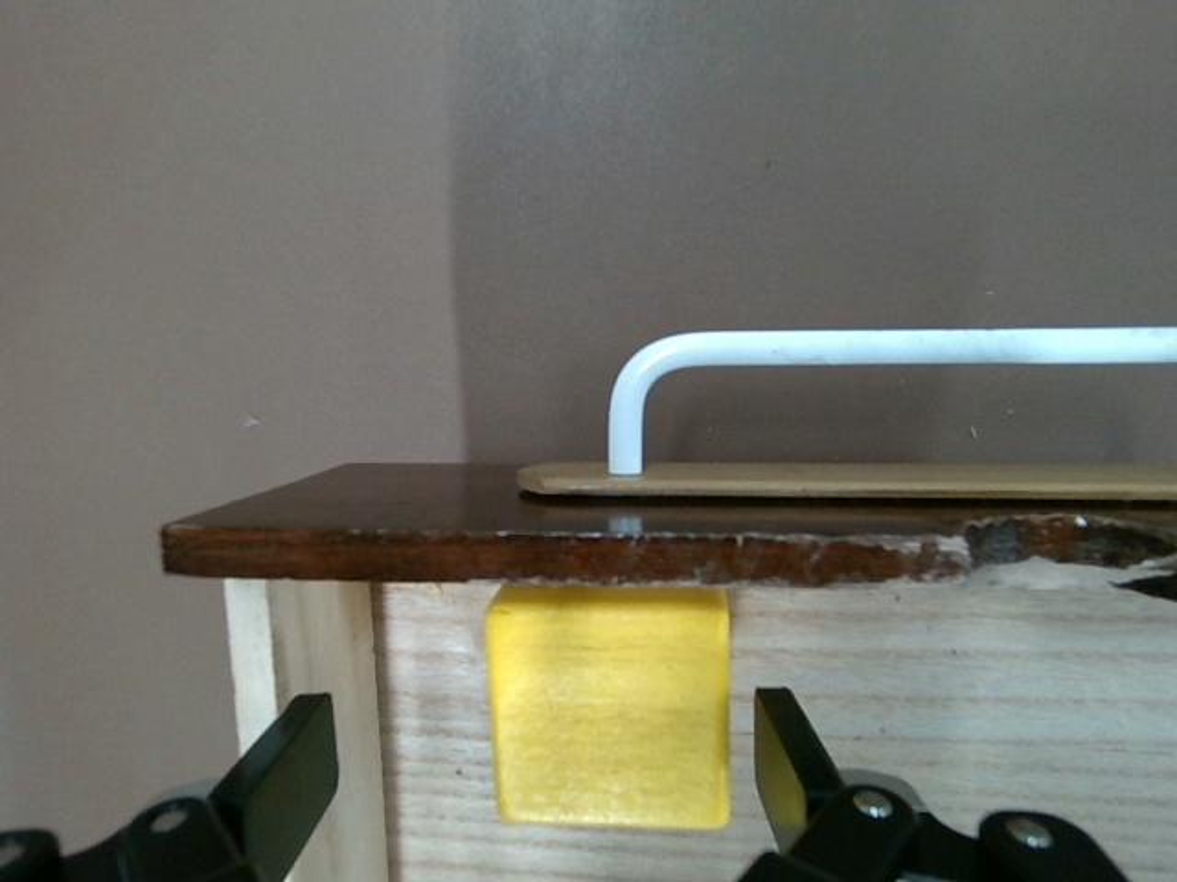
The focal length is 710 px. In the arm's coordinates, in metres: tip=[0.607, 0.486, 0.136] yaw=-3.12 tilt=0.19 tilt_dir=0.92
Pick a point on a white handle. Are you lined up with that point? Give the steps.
White handle: pixel (1016, 344)
Where the gripper would land: (546, 702)
Error right in the picture ≈ 0.094 m
Error up in the picture ≈ 0.082 m
Picture right, in the arm's axes = (cos(yaw), sin(yaw)) = (cos(-3.12), sin(-3.12)) = (-1.000, -0.022)
Picture up, in the arm's axes = (-sin(yaw), cos(yaw)) = (0.022, -1.000)
Move = error right * picture right + error up * picture up = 0.094 * (-1.000, -0.022) + 0.082 * (0.022, -1.000) = (-0.092, -0.084) m
Target = tip + move = (0.607, 0.486) + (-0.092, -0.084) = (0.515, 0.402) m
Length of the move = sqrt((-0.092)^2 + (-0.084)^2) = 0.125 m
Lined up (within 0.02 m)? 0.125 >= 0.02, so no
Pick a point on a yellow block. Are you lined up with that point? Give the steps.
Yellow block: pixel (611, 678)
Where the gripper would land: (546, 702)
Error right in the picture ≈ 0.015 m
Error up in the picture ≈ 0.016 m
Picture right, in the arm's axes = (cos(yaw), sin(yaw)) = (cos(-3.12), sin(-3.12)) = (-1.000, -0.022)
Picture up, in the arm's axes = (-sin(yaw), cos(yaw)) = (0.022, -1.000)
Move = error right * picture right + error up * picture up = 0.015 * (-1.000, -0.022) + 0.016 * (0.022, -1.000) = (-0.015, -0.016) m
Target = tip + move = (0.607, 0.486) + (-0.015, -0.016) = (0.592, 0.470) m
Length of the move = sqrt((-0.015)^2 + (-0.016)^2) = 0.022 m
Lined up (within 0.02 m)? 0.022 >= 0.02, so no
